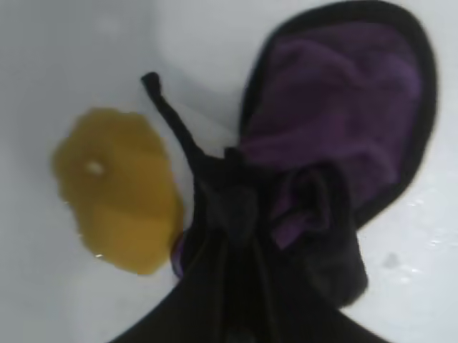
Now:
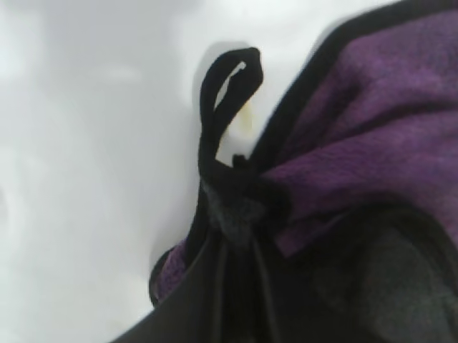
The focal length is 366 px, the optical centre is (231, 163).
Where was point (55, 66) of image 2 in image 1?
out of view
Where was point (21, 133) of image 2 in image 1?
out of view
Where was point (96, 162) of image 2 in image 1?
out of view
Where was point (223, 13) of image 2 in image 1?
out of view
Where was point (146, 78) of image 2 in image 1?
out of view
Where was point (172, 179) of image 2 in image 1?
out of view
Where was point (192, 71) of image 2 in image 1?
out of view
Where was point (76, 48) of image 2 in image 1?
out of view
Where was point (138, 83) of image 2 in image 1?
out of view
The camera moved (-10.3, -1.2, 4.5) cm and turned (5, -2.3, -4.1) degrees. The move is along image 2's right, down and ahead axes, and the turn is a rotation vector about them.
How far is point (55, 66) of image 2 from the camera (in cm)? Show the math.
Same point in image 1: out of view, so can't triangulate
Depth by eye ≈ 13.8 cm
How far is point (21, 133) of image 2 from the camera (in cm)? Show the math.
Same point in image 1: out of view, so can't triangulate
Depth by eye ≈ 14.4 cm
